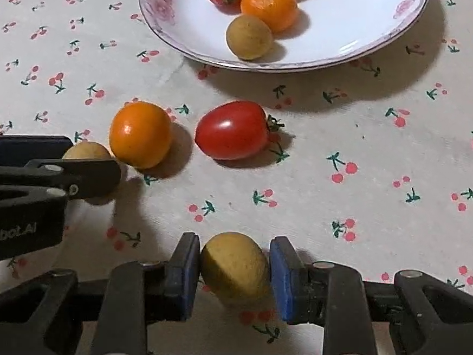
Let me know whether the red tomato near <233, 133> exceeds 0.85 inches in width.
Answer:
Yes.
